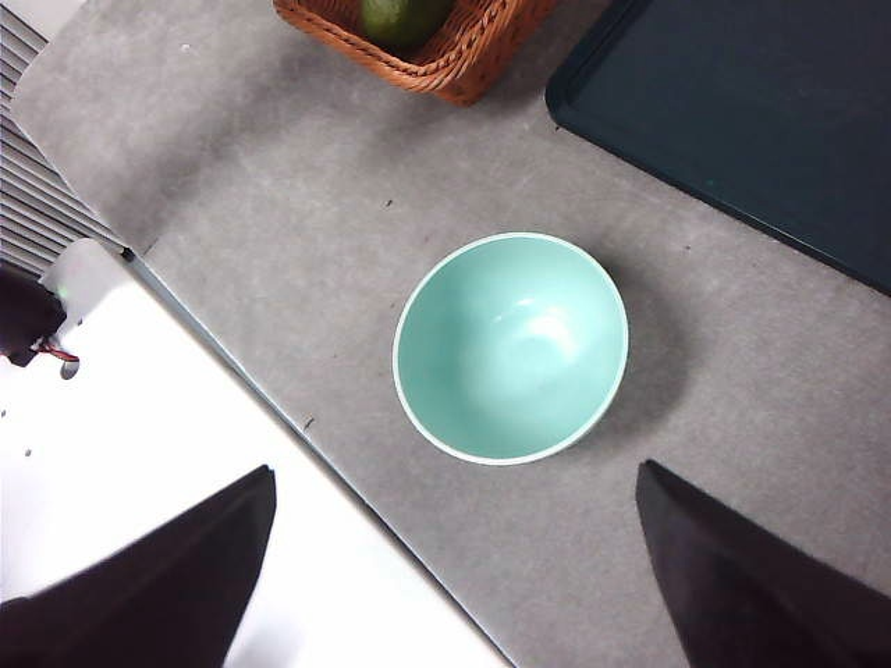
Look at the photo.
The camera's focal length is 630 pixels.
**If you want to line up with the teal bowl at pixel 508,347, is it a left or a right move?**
Pretty sure it's right.

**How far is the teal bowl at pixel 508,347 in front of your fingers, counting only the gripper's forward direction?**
Looks like 230 mm.

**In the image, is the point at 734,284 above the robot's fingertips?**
Yes.

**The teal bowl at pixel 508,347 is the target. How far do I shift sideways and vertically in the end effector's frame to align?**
Move the gripper 30 mm to the right and 67 mm down.

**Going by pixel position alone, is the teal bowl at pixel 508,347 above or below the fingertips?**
The teal bowl at pixel 508,347 appears above the fingertips in the picture.

